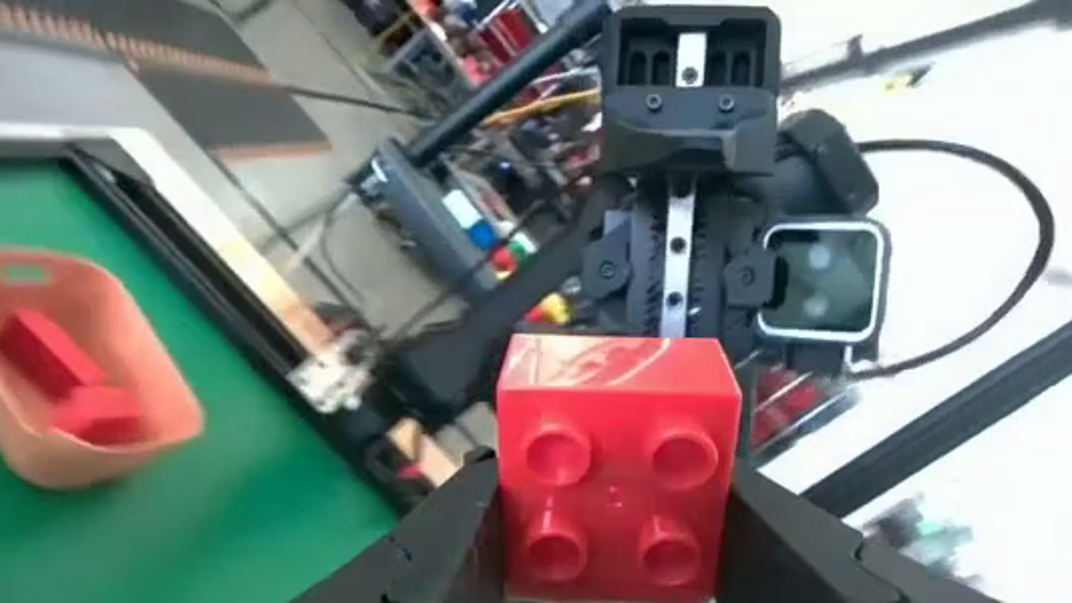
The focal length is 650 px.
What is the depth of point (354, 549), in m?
0.630
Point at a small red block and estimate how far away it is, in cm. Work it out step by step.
Location: (95, 415)
Edge pixels: (97, 386), (97, 443)
Apparent size = 443 - 386 = 57 px
Physical size ~ 3.5 cm
Depth = focal length * physical size / apparent size = 650 * 3.5 / 57 = 39.9 cm
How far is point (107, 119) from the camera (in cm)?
222.4
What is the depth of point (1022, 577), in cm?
383.0
